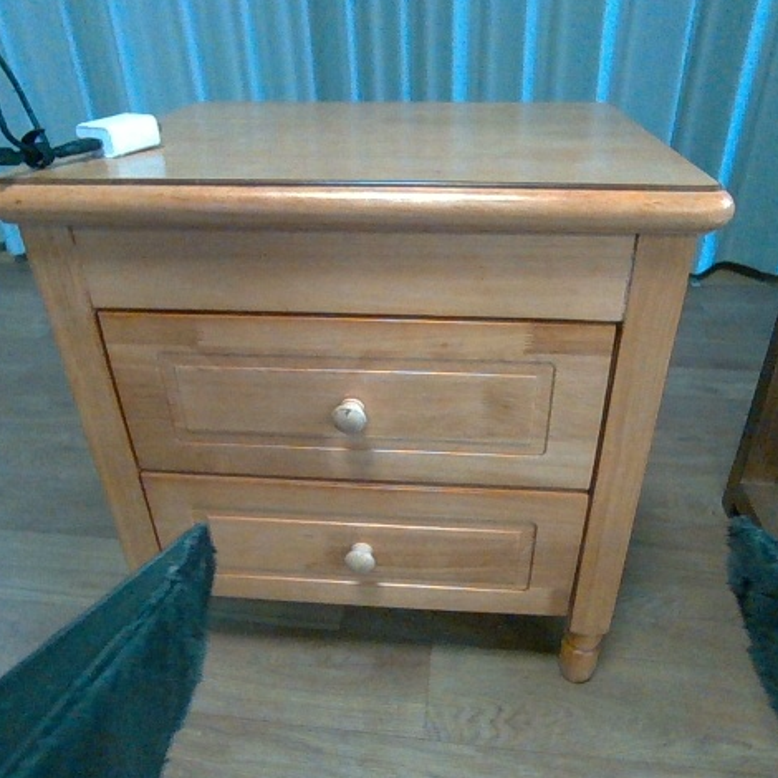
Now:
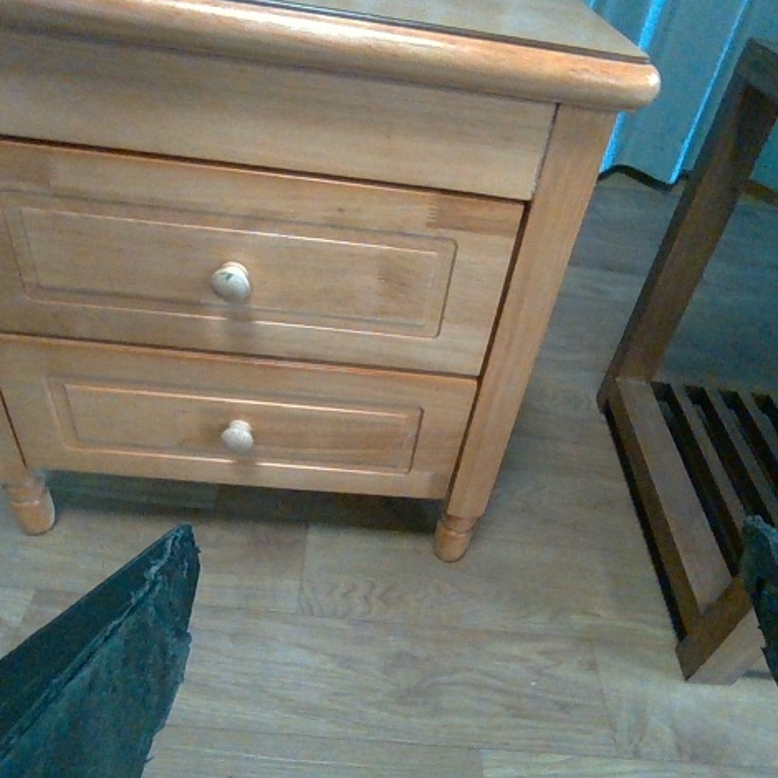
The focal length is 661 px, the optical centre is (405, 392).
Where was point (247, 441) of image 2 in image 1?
[369, 562]
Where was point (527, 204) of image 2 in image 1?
[618, 325]
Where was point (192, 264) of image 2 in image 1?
[316, 402]
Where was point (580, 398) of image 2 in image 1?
[704, 503]
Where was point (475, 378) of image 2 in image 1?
[586, 491]
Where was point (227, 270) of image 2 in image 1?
[346, 406]
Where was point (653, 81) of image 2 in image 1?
[726, 205]
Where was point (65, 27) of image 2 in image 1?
[212, 223]
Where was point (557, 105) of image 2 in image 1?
[636, 235]
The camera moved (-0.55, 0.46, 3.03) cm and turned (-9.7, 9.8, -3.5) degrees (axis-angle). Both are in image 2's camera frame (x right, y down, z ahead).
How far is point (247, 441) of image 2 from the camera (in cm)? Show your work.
In image 1: (369, 562)
Lens distortion: small
Corrected for the turn = (369, 562) rotated by (9.7, -9.8, 3.5) degrees = (249, 443)
Shift in x = 249 - 247 = 2 px, too small to triangulate
Depth ~ 53.8 cm
